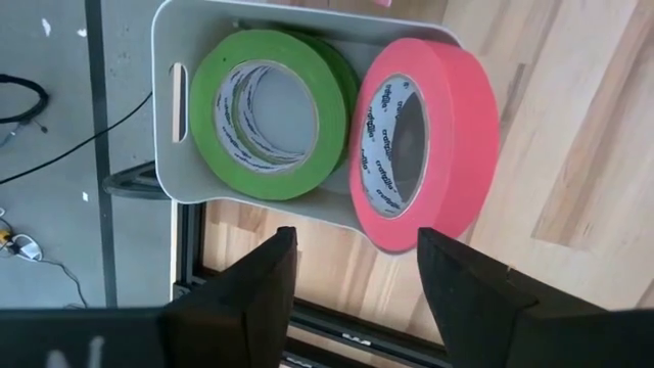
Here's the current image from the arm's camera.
From the viewpoint of someone standing in front of the camera but facing toward the lens, on which side, left or right, does the green tape located at (273, 46) sit relative to the roll located at (427, 70)?
Answer:
right
Someone sees this photo directly on a screen. Which half, right or left, should they look at to find the roll located at (427, 70)?
Answer:
right
